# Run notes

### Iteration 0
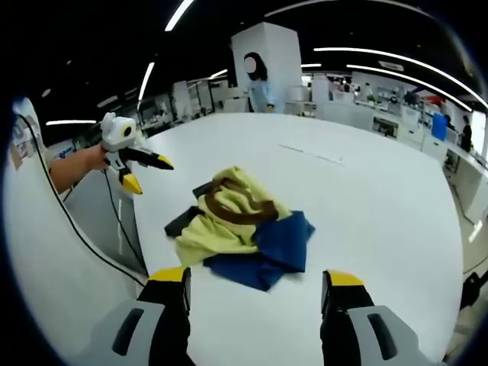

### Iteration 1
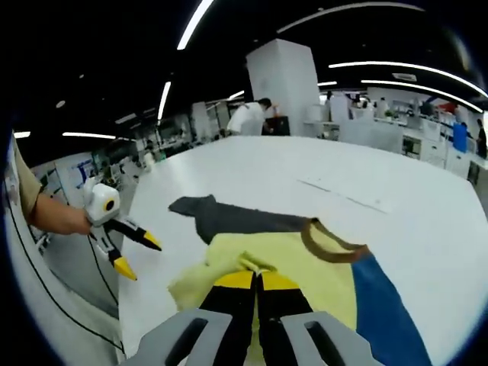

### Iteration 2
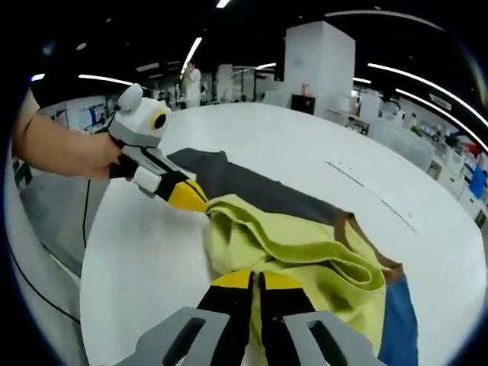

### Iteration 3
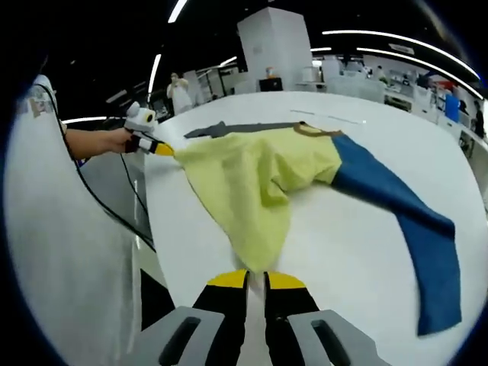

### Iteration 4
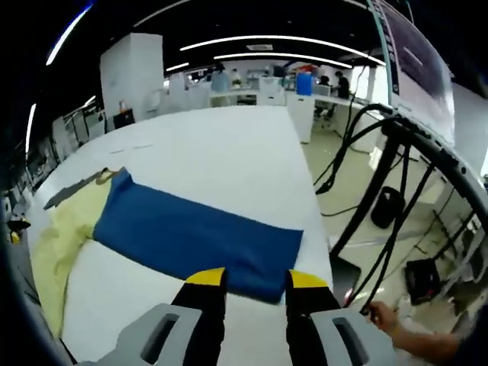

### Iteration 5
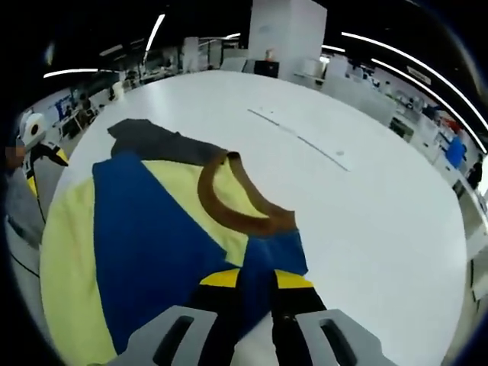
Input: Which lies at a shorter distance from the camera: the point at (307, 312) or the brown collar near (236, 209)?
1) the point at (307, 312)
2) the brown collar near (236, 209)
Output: 1
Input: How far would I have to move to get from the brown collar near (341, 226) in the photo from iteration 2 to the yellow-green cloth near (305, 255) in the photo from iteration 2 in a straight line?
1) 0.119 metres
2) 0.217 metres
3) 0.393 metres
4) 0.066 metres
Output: 1
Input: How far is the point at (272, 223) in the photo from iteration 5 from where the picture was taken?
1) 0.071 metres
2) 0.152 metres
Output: 2
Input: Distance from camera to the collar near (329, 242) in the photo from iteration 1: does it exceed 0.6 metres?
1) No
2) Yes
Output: 1
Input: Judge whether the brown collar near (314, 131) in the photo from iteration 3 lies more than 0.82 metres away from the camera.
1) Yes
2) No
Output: 2
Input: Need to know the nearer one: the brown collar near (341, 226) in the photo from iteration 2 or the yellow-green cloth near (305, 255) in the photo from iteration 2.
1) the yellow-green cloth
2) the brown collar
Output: 1
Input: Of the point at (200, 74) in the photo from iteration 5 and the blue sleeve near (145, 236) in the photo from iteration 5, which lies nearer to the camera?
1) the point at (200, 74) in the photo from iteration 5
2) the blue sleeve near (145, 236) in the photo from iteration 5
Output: 2
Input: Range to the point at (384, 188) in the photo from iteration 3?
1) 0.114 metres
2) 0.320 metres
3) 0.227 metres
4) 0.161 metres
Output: 4
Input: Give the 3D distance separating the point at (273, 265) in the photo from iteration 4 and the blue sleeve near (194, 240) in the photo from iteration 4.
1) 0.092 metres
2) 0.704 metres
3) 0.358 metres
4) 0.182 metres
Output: 1
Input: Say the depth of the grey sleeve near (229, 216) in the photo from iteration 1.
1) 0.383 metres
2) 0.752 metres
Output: 1
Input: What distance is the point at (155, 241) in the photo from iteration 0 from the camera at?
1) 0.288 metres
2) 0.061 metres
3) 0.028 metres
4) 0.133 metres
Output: 1
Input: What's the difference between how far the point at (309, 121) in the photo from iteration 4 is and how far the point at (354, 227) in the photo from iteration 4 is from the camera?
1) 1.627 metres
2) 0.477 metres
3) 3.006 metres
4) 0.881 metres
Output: 1
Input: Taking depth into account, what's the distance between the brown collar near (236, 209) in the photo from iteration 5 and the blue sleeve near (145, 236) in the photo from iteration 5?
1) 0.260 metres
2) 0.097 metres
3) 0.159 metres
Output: 2
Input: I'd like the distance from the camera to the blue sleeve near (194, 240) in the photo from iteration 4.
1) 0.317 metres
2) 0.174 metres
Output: 2
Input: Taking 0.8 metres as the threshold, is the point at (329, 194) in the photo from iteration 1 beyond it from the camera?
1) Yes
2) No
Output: 2
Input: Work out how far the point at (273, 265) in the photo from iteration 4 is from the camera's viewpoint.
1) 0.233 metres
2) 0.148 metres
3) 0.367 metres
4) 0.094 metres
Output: 2
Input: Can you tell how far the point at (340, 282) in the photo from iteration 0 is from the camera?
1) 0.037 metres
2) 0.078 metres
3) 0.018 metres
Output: 2
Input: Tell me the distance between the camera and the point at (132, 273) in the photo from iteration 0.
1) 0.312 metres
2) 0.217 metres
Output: 1
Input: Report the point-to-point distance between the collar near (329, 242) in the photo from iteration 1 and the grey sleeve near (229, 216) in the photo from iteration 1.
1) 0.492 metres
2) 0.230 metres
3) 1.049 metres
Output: 2
